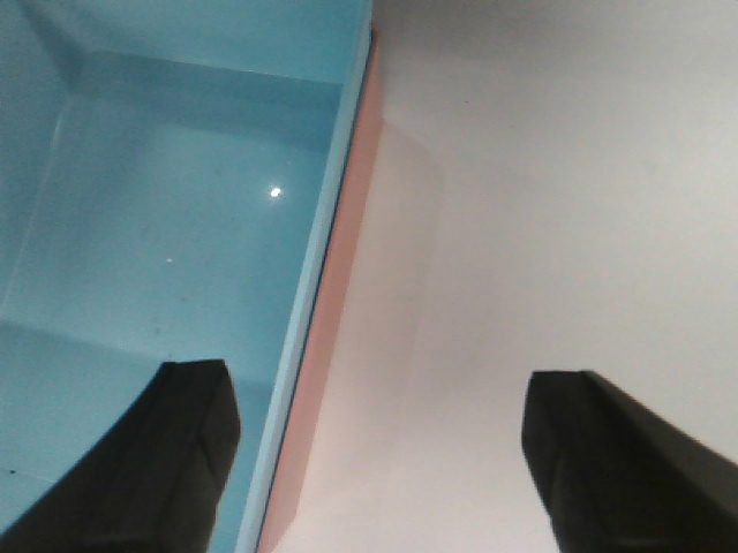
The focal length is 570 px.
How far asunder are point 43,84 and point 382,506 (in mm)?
362

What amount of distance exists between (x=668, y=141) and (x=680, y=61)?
0.198 ft

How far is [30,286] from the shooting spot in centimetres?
40.5

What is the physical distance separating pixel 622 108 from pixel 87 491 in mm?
404

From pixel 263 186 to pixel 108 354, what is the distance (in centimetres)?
15.5

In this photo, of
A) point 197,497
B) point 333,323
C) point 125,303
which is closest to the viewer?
point 197,497

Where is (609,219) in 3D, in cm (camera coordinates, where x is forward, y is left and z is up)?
(37.7, -16.0, 2.5)

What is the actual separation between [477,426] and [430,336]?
0.063 metres

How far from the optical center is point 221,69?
41.2 centimetres

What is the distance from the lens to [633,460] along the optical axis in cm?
8.3

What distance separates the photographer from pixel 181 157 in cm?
40.9

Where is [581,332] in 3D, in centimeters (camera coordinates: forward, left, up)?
(36.4, -13.7, -4.8)

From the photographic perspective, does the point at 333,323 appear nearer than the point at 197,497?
No

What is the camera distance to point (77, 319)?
0.396m

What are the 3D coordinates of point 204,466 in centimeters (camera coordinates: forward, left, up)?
(9.3, 2.6, -3.4)

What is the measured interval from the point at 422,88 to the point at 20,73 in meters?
0.270

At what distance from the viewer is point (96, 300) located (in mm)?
397

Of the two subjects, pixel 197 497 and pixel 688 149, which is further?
pixel 688 149

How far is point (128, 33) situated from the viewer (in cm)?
39.1

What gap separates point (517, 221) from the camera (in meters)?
0.385

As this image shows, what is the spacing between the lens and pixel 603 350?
360mm

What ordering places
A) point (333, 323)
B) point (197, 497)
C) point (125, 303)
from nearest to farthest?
point (197, 497), point (333, 323), point (125, 303)
